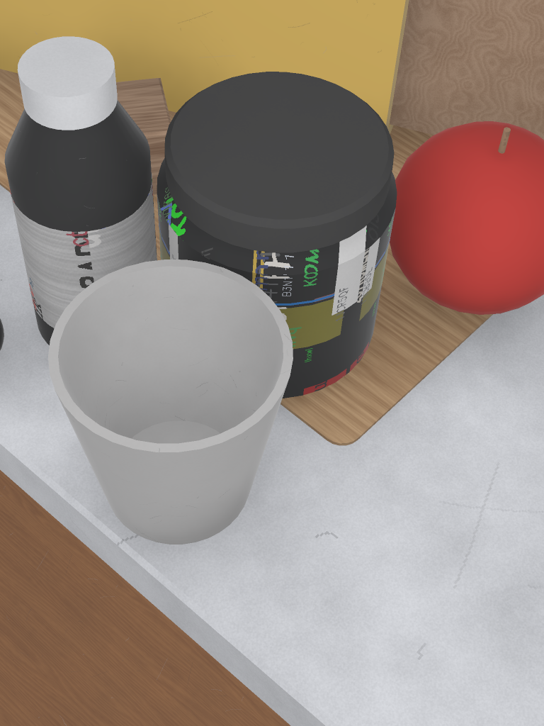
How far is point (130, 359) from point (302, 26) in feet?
0.557

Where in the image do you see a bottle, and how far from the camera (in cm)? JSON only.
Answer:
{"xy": [76, 175], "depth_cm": 35.6}

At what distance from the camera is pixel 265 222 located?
345 mm

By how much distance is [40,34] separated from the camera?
0.506 m

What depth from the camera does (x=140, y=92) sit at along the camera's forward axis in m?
0.470

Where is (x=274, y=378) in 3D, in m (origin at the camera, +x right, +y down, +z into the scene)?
(0.001, 0.005, 0.349)

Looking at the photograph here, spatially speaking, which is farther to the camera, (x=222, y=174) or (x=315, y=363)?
(x=315, y=363)

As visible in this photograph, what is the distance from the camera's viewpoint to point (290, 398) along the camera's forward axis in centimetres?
42.0

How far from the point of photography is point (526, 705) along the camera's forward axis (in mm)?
353

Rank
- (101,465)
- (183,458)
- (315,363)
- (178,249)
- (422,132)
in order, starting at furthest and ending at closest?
(422,132), (315,363), (178,249), (101,465), (183,458)

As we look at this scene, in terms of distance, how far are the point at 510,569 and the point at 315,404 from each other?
0.308 feet

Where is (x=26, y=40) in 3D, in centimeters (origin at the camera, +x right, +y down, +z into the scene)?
(-11.3, -14.9, 51.1)

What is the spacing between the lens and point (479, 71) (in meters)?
0.467

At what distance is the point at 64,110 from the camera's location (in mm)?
341

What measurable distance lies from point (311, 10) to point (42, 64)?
0.146 metres

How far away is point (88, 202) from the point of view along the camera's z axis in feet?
1.183

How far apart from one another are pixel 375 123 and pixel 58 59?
0.106 metres

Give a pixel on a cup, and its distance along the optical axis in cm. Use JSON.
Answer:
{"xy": [172, 387], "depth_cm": 39.7}

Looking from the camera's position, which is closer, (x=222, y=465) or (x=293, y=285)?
(x=222, y=465)
